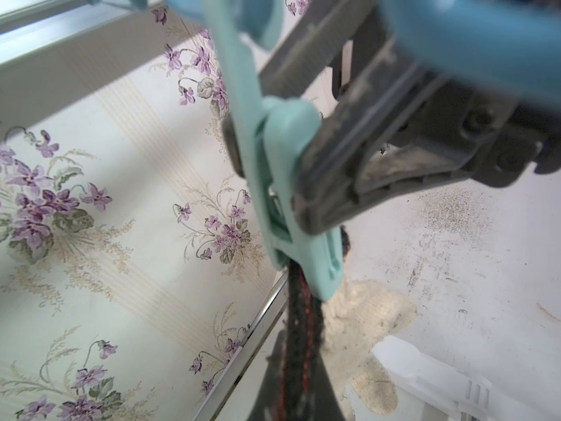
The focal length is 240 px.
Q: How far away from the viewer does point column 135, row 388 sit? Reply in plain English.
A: Point column 135, row 388 appears at a camera distance of 29.8 cm.
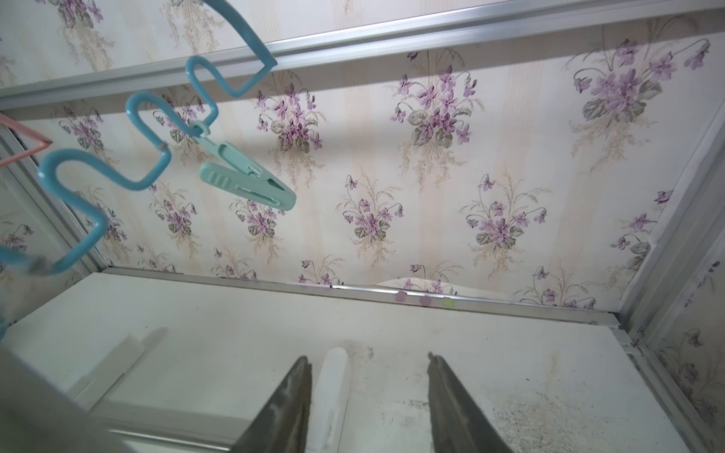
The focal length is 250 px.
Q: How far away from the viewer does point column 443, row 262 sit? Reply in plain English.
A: Point column 443, row 262 appears at a camera distance of 50.3 cm.
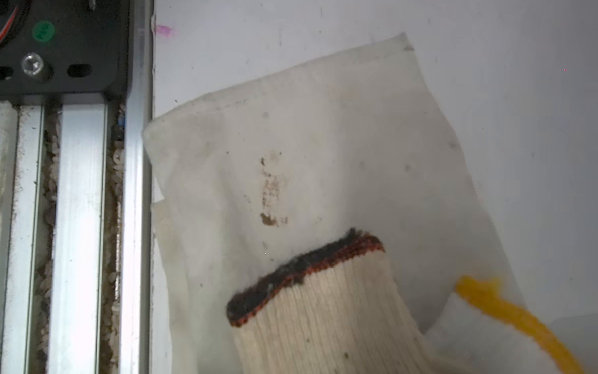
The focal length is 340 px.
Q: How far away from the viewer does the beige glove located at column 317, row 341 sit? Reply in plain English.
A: The beige glove located at column 317, row 341 appears at a camera distance of 10.8 cm.
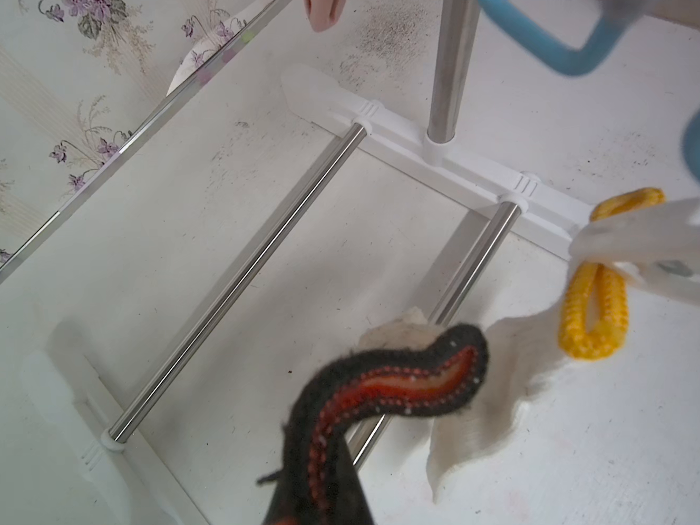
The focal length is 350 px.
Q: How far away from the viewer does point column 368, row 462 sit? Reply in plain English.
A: Point column 368, row 462 appears at a camera distance of 28.4 cm.
